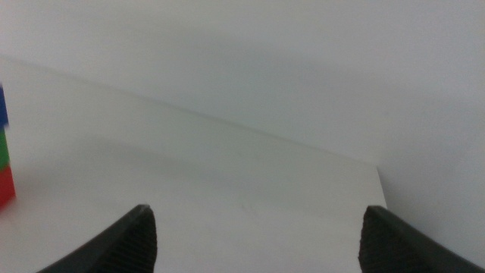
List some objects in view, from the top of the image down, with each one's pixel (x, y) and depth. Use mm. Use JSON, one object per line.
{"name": "blue block", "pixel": [4, 118], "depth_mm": 365}
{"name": "green block", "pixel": [4, 159], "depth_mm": 381}
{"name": "red block", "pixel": [7, 189], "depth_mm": 396}

